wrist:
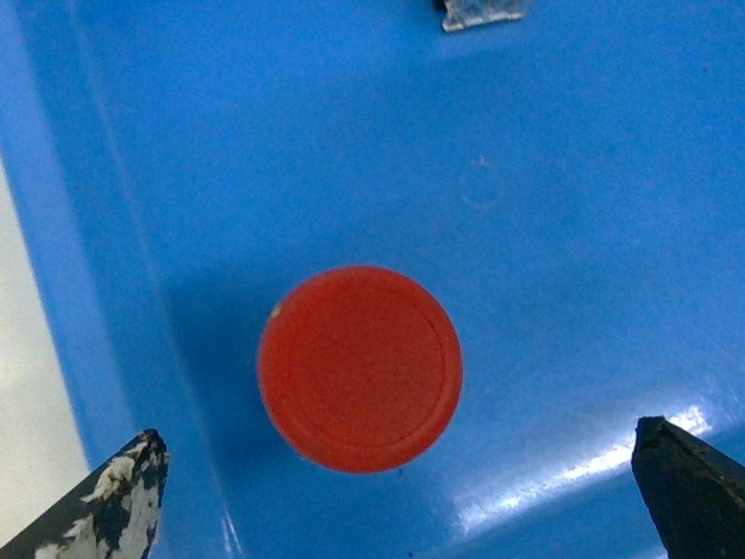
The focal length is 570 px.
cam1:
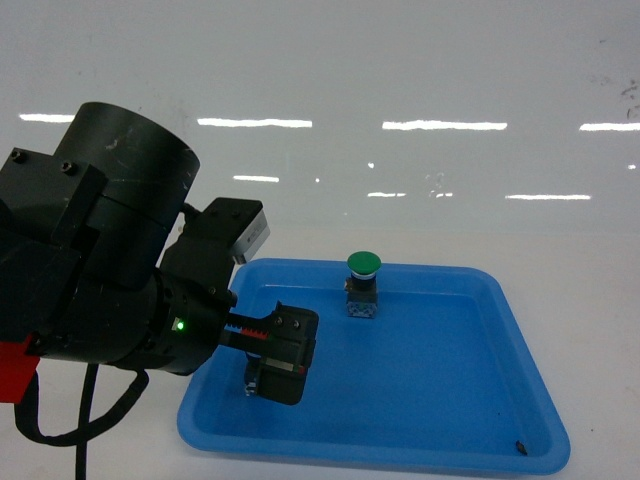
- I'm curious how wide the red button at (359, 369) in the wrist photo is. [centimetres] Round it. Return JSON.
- {"estimate_cm": 4}
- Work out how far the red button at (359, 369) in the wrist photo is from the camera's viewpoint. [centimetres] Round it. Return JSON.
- {"estimate_cm": 11}
